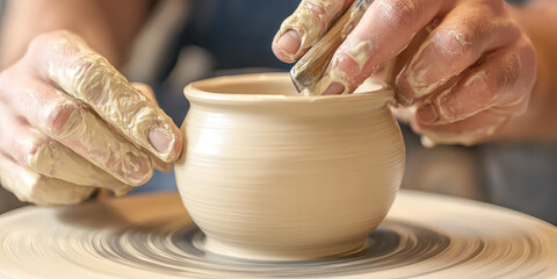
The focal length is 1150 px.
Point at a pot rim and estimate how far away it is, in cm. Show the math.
Location: (272, 98)
Opposite edges: (183, 88), (392, 95)
Apparent size = √((392 - 183)² + (95 - 88)²) = 209 px
Physical size ≈ 10.0 cm
Depth = focal length · physical size / apparent size = 1150 · 10.0 / 209 = 55.0 cm
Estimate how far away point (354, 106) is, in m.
0.54
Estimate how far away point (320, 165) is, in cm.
53.0
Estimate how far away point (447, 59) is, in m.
0.57
